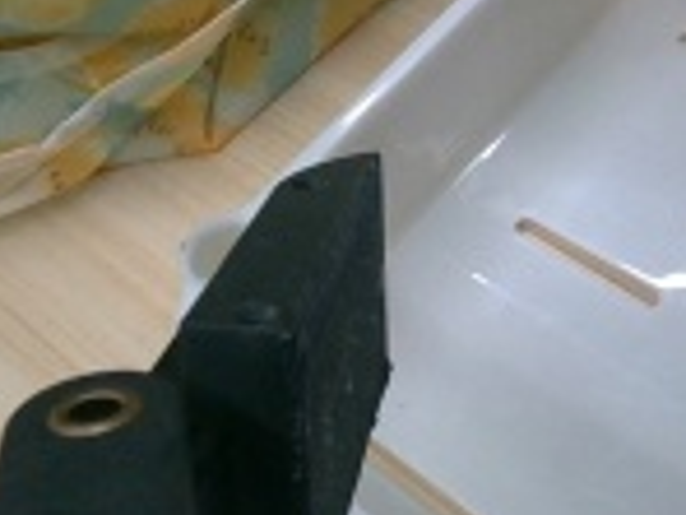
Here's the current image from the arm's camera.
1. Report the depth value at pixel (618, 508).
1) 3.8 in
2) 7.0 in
2) 7.0 in
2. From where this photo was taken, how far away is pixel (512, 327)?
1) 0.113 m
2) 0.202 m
2) 0.202 m
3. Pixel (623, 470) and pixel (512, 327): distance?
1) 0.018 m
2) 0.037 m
2) 0.037 m
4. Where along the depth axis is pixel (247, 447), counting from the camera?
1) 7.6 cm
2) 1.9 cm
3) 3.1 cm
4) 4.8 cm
1) 7.6 cm
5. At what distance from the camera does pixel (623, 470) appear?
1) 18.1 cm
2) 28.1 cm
1) 18.1 cm
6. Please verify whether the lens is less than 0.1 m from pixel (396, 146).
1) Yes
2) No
2) No
